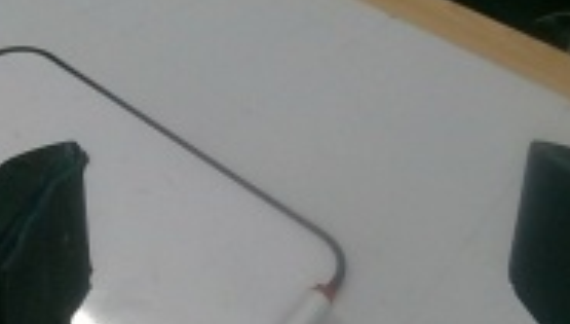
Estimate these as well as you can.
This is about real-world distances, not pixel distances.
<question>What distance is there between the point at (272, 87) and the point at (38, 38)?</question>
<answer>The straight-line distance between the point at (272, 87) and the point at (38, 38) is 12.6cm.</answer>
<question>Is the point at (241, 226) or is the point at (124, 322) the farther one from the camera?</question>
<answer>Out of the point at (241, 226) and the point at (124, 322), the one further from the camera is the point at (241, 226).</answer>
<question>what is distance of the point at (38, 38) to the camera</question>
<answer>The range from the camera to the point at (38, 38) is 34.7cm.</answer>
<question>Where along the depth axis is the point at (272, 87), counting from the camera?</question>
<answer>Along the camera's viewing axis, the point at (272, 87) is 35.2cm out.</answer>
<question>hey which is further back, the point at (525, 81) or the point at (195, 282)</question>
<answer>Depth comparison of the point at (525, 81) and the point at (195, 282): the farther is the point at (525, 81).</answer>
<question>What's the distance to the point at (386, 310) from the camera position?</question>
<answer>Seen from the camera, the point at (386, 310) lies at a depth of 25.3cm.</answer>
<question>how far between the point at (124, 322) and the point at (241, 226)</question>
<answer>As the crow flies, the point at (124, 322) to the point at (241, 226) is 6.4cm.</answer>
